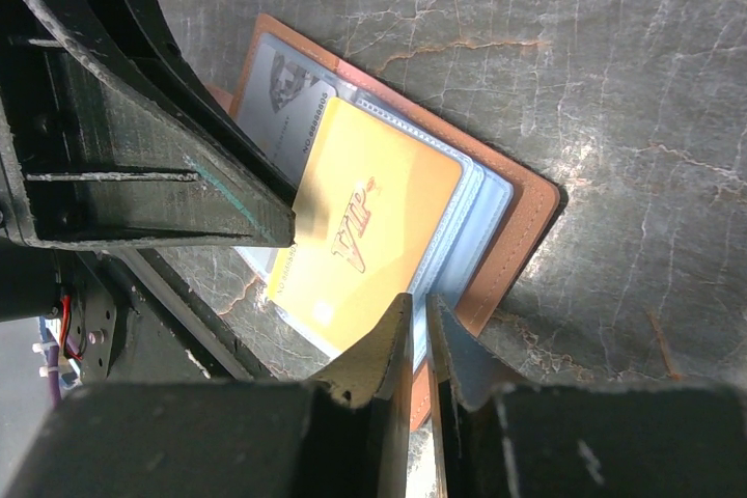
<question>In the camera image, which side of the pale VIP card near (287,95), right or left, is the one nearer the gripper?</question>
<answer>right</answer>
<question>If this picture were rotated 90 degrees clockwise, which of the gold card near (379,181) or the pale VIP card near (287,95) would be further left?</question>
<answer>the gold card</answer>
